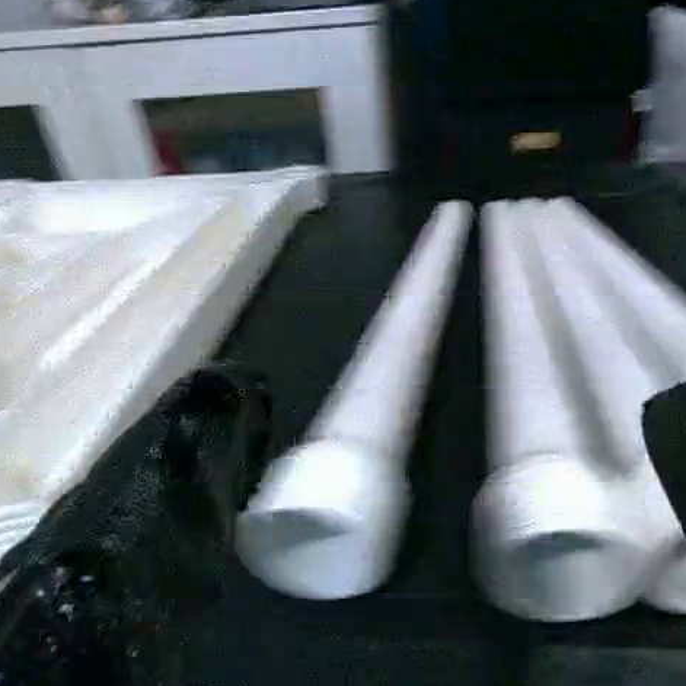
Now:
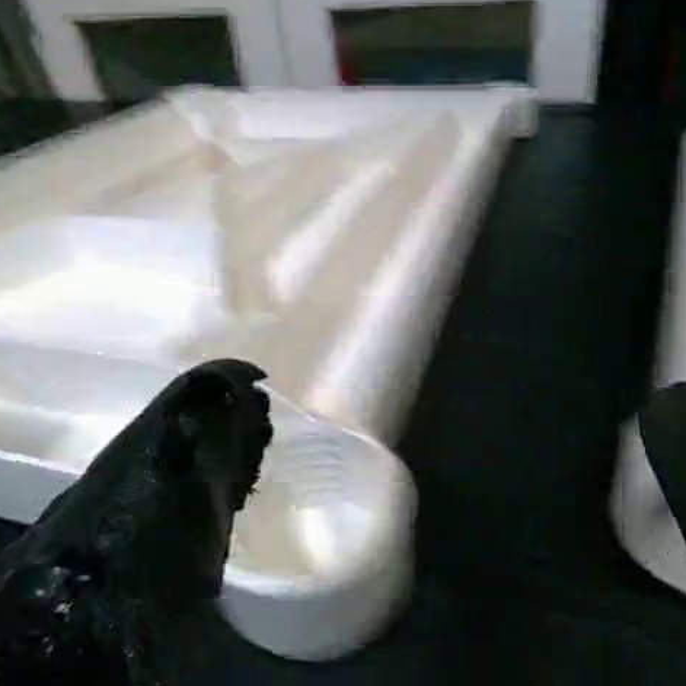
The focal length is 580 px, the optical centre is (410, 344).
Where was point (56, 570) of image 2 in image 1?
on the gripper
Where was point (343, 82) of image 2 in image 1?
[158, 163]
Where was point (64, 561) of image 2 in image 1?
on the gripper
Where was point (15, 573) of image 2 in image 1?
on the gripper
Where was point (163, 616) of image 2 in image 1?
on the gripper
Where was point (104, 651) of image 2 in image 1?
on the gripper
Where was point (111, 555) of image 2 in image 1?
on the gripper
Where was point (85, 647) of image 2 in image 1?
on the gripper
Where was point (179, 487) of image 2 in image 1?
on the gripper
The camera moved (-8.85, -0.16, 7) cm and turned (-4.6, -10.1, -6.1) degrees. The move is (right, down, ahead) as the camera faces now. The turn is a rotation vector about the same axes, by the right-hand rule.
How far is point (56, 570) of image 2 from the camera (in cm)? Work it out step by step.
In image 1: it moves with the camera, so can't triangulate
Depth by eye ≈ 5.7 cm
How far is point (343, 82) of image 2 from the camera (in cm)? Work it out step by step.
In image 1: (158, 163)
Lens distortion: small
Corrected for the turn = (158, 163) rotated by (4.6, 10.1, 6.1) degrees = (288, 102)
Parallax in x = 288 - 343 = -55 px
Pixels from centre = 288 - 410 = -122 px
Depth = (focal length · move right - pixels from centre · move ahead) / parallax = (580 · (-8.85) - (-122) · 7) / (-55) = (-5133 - (-854)) / (-55) = -4279 / (-55) = 77.8 cm
